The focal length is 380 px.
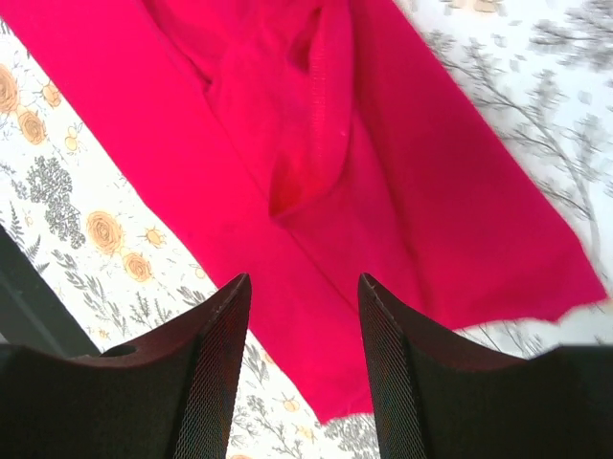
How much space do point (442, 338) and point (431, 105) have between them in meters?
0.158

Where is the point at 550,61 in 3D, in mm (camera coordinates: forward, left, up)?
(187, -122, 87)

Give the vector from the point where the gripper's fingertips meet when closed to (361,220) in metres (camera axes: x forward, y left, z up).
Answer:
(0.076, -0.034, 0.027)

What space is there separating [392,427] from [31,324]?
1.474ft

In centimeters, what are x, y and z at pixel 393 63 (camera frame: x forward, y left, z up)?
(20.5, -4.7, 9.3)

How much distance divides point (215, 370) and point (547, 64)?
0.210 metres

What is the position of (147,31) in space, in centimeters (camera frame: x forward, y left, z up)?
(24.3, 10.4, 13.3)

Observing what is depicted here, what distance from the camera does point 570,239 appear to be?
0.205m

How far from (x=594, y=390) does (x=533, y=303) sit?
0.221 meters

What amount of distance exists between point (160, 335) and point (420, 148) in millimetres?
178

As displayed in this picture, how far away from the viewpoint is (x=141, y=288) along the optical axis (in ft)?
1.083

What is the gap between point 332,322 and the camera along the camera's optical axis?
0.265m

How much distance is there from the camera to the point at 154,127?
0.862 feet

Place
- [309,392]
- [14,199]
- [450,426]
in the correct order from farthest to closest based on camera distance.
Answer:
1. [14,199]
2. [309,392]
3. [450,426]

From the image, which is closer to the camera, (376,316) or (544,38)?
(376,316)

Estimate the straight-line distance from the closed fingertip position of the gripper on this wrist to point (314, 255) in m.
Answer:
0.101

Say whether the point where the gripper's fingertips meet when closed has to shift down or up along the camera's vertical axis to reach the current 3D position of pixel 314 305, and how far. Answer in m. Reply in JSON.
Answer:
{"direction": "down", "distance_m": 0.031}

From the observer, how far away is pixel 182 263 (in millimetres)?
306

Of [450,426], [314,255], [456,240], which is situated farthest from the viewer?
[314,255]

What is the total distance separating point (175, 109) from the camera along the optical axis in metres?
0.254

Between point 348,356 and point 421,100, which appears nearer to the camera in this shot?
point 421,100

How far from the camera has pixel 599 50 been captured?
180 mm

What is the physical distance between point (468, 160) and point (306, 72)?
4.03 inches

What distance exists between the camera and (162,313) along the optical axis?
331mm

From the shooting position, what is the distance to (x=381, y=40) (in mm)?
203

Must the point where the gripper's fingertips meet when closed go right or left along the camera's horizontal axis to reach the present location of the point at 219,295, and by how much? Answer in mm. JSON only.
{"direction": "left", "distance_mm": 26}

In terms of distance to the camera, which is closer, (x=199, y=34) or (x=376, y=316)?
(x=376, y=316)
